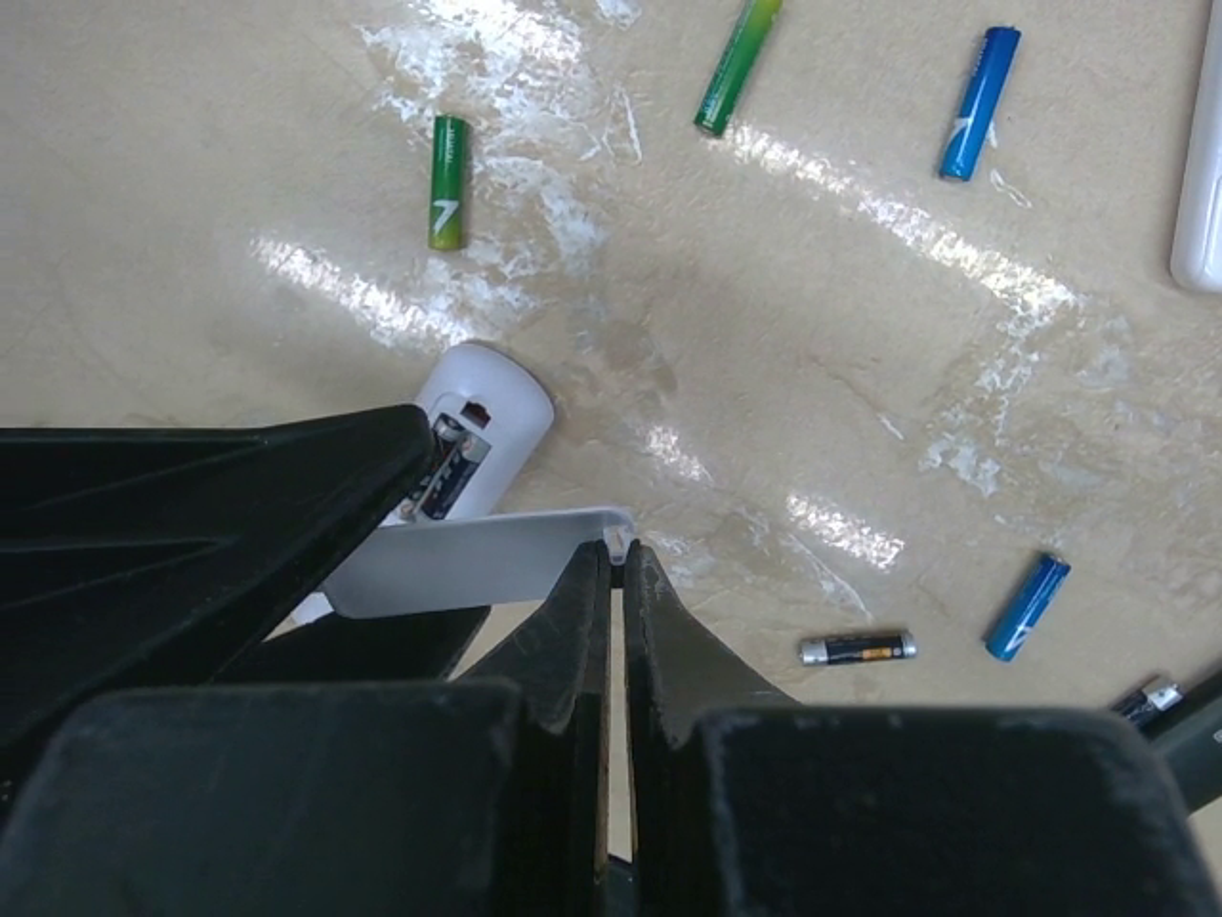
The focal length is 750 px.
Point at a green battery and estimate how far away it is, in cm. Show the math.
Pixel: (447, 128)
Edge pixels: (445, 249), (451, 118)
Size in the image = √((451 - 445)² + (249 - 118)²) = 131 px
Real size ≈ 4.2 cm
Depth = focal length × real size / size in the image = 750 × 4.2 / 131 = 24.0 cm
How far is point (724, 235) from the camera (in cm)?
25.4
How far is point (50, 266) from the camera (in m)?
0.28
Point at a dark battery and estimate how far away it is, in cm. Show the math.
Pixel: (854, 648)
Edge pixels: (800, 652), (914, 644)
Size in the image = √((914 - 800)² + (652 - 644)²) = 114 px
Real size ≈ 4.3 cm
Depth = focal length × real size / size in the image = 750 × 4.3 / 114 = 28.3 cm
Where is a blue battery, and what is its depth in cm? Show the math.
Pixel: (1033, 600)
Edge pixels: (994, 656), (1058, 559)
Size in the image = √((1058 - 994)² + (656 - 559)²) = 116 px
Real size ≈ 4.3 cm
Depth = focal length × real size / size in the image = 750 × 4.3 / 116 = 27.8 cm
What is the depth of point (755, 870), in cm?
3.0
